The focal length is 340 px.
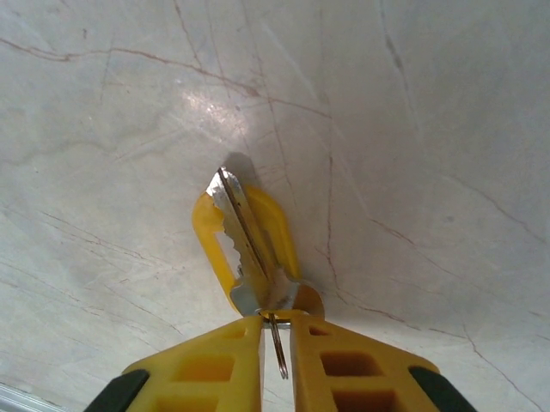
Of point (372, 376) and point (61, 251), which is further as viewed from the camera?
point (61, 251)

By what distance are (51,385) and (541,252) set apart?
26.0cm

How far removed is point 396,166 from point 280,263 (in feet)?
0.122

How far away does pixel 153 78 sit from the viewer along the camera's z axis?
0.061 m

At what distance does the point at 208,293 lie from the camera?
10.2 cm

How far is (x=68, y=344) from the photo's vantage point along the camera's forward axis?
158 mm

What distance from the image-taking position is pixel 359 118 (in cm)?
5.7

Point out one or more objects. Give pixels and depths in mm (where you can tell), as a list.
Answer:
- small wire ring (279, 348)
- keys (249, 249): 79 mm

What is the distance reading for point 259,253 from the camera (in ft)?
0.266

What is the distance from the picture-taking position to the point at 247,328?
82mm

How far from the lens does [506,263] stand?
70 millimetres

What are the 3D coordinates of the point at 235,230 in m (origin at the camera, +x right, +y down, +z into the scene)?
(-0.008, 0.005, 0.077)

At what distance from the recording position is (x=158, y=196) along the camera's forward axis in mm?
80

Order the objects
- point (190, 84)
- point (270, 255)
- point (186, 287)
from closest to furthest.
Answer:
point (190, 84)
point (270, 255)
point (186, 287)

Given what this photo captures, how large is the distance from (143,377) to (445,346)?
78mm

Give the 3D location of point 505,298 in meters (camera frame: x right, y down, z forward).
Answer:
(0.053, 0.021, 0.076)

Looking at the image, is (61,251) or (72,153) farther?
(61,251)

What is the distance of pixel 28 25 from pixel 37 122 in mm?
21
